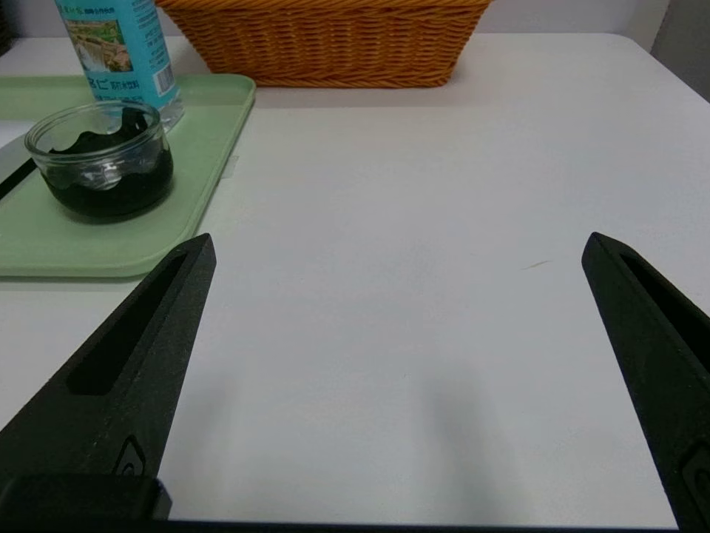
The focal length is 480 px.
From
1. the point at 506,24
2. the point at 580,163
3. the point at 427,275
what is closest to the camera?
the point at 427,275

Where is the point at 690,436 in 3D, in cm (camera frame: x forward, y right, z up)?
(7.6, 5.4, -2.7)

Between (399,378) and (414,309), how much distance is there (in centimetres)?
4.1

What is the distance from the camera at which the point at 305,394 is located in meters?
0.207

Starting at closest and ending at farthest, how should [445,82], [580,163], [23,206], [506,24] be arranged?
[23,206] < [580,163] < [445,82] < [506,24]

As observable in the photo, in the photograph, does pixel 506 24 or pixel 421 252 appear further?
pixel 506 24

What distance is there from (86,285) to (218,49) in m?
0.264

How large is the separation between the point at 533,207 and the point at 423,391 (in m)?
0.155

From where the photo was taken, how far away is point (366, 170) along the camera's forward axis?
335 mm

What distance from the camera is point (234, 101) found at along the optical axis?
41.7 centimetres

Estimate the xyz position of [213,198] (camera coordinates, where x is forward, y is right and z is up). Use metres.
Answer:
(0.314, -0.092, 0.044)

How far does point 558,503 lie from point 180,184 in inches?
11.10

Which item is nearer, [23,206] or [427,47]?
[23,206]

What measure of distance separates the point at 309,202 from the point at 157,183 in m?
0.095

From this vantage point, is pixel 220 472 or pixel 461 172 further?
pixel 461 172

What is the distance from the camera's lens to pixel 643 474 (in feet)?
0.585

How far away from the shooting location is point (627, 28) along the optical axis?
0.553m

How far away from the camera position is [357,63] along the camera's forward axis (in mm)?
426

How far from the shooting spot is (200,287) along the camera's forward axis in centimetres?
11.1

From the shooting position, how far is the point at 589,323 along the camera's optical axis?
23.2 cm

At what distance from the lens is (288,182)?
0.326 meters

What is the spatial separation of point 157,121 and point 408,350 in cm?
20.4

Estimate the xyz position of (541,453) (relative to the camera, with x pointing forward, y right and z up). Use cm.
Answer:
(18.5, 7.2, -7.3)
